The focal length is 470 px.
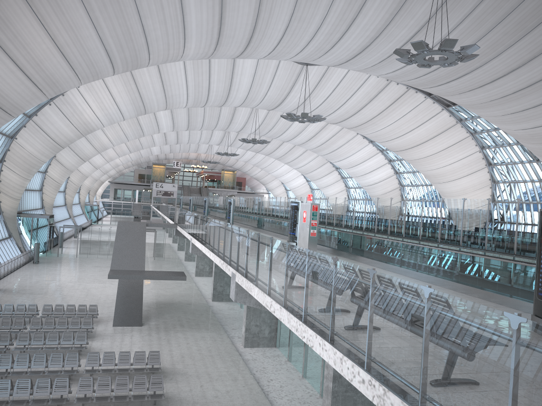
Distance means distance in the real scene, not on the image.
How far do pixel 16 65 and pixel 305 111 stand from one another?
103 feet

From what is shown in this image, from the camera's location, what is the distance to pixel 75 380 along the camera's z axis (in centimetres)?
1652

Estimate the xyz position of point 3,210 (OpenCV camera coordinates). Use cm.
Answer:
(-2342, 67, 4117)

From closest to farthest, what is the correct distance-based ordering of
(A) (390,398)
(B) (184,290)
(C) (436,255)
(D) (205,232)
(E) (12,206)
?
(A) (390,398) < (C) (436,255) < (D) (205,232) < (B) (184,290) < (E) (12,206)

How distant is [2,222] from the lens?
41139 mm

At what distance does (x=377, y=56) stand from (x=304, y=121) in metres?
11.3

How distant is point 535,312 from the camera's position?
7143mm

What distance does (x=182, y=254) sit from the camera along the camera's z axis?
56.8 m

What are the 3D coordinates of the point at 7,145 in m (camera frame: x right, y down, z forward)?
(-21.68, -4.72, 38.57)

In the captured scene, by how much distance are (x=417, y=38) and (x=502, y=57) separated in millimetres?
5785

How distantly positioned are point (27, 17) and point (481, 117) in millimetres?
34968

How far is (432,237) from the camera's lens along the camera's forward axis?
1421cm

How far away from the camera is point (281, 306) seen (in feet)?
25.5

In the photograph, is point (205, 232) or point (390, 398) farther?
point (205, 232)

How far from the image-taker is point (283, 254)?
7813 millimetres

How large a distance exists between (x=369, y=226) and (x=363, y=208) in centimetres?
88

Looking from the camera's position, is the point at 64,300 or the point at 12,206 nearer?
the point at 64,300

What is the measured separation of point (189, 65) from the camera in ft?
131

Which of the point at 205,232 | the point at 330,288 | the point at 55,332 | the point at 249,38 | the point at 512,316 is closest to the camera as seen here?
the point at 512,316

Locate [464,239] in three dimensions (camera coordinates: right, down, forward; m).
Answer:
(5.29, 0.99, 12.81)

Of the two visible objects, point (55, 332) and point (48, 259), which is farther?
point (48, 259)

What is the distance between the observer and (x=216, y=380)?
1736cm

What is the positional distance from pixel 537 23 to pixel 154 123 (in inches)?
1777
